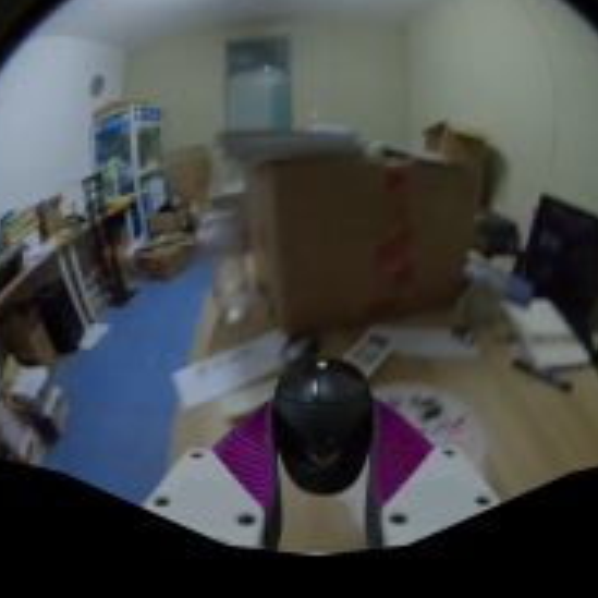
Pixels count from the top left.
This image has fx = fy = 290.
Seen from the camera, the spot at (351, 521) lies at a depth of 24 cm.
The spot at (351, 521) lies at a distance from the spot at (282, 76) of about 402 cm.
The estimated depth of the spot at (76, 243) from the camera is 198 cm.
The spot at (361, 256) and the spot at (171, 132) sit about 379 cm from each other.
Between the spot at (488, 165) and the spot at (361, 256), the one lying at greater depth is the spot at (488, 165).
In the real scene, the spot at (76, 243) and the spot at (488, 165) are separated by 370 cm, point to point.
